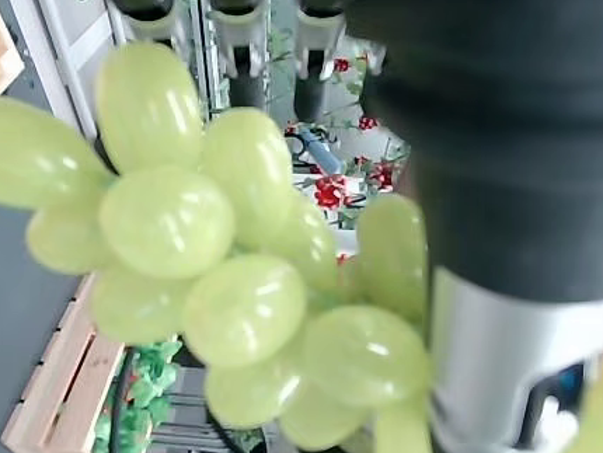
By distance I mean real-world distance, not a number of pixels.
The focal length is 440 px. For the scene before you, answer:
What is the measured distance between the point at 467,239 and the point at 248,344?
0.062 meters

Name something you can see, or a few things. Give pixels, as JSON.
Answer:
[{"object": "grapes", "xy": [205, 247]}]

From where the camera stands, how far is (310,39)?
162 millimetres

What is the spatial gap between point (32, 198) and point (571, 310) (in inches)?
4.87

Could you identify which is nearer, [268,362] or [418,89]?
[418,89]

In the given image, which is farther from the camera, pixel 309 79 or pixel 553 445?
pixel 309 79

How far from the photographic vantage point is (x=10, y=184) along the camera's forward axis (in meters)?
0.113

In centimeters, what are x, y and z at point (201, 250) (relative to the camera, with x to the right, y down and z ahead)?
(-2.4, 0.6, 10.6)

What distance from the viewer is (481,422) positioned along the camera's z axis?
0.083 meters

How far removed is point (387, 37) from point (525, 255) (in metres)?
0.038

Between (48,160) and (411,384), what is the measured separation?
0.108 m

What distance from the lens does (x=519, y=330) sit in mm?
71

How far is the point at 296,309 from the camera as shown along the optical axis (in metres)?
0.116

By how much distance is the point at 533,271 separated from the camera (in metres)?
0.066

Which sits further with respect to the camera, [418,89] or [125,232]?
[125,232]

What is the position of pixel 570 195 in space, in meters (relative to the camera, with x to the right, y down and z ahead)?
(0.036, -0.004, 0.060)

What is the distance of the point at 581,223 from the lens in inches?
2.42

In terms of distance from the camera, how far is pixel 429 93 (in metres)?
0.064
